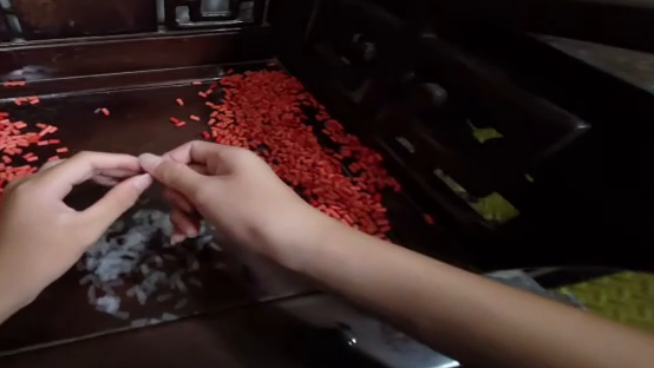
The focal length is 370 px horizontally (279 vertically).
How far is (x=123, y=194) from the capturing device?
0.751 ft

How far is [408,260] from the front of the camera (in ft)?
0.698

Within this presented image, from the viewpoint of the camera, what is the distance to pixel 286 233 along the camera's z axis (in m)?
0.214

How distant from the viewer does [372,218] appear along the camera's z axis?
394 millimetres

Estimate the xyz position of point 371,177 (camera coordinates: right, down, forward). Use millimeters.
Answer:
(40, -11, 425)

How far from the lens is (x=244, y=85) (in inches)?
19.45

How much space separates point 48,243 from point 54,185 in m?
0.045

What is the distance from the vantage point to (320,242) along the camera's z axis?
214mm

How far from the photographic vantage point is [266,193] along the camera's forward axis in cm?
22.9

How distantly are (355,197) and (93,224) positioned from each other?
25.3 cm

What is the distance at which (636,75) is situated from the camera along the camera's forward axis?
30.6cm

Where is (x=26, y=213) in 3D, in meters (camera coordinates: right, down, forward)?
(-0.172, 0.029, 0.183)

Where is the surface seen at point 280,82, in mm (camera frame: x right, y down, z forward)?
(-58, -186, 513)

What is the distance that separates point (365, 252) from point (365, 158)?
0.780 ft

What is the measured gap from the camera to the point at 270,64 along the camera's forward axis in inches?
21.35
